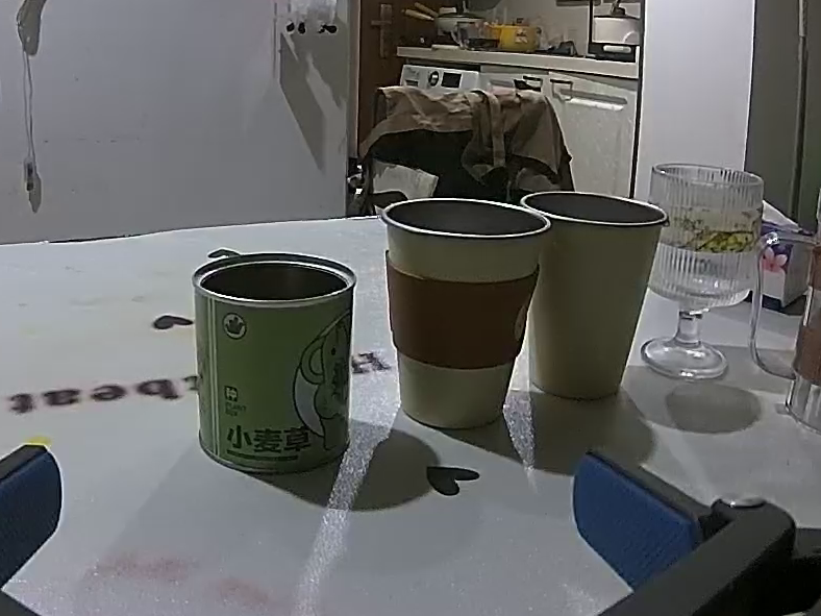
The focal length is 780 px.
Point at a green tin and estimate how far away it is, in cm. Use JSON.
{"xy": [275, 318], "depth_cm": 31.3}
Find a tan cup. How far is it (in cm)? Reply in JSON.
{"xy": [599, 251], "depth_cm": 37.1}
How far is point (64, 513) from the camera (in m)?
0.296
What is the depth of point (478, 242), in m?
0.337
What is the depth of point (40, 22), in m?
1.164
